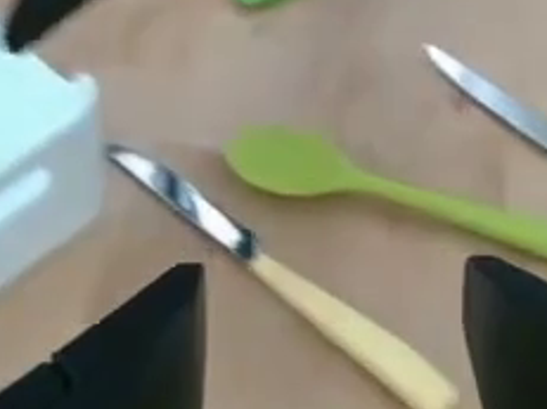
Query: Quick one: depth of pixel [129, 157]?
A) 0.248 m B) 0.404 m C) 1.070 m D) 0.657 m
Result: B
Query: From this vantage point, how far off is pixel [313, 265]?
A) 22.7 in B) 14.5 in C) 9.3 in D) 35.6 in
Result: B
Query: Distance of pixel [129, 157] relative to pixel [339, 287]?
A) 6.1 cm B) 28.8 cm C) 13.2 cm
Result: C
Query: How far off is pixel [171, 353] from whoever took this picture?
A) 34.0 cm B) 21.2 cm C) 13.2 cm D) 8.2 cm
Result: D
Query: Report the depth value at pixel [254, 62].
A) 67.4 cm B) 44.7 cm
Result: B
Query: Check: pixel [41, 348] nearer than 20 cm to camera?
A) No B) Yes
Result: A
